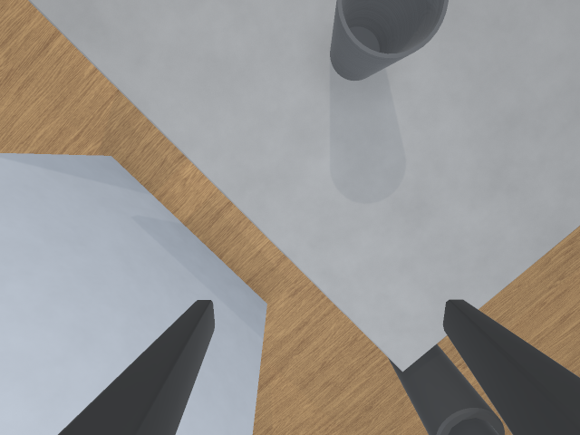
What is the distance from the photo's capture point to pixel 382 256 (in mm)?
371

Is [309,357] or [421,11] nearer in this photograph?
[421,11]

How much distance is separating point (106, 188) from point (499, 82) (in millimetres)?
842

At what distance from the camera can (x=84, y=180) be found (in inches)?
29.36

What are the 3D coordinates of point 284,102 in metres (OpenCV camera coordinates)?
(-0.006, -0.124, 0.337)

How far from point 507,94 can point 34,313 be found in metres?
0.638

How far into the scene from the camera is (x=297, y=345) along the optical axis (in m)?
1.099

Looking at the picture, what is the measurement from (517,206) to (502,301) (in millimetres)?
916

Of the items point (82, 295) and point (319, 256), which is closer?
point (319, 256)

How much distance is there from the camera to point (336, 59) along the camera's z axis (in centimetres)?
29.5

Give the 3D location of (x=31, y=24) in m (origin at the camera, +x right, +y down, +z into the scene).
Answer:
(-0.747, -0.556, 0.897)

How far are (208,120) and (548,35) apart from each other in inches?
14.72

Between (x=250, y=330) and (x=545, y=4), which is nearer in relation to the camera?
(x=545, y=4)

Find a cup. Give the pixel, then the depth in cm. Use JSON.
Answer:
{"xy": [381, 33], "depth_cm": 31.2}

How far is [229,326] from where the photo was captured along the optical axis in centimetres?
76.9

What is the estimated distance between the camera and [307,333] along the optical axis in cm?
109.2

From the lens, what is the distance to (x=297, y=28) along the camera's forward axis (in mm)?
324

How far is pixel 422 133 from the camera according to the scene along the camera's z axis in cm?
34.6
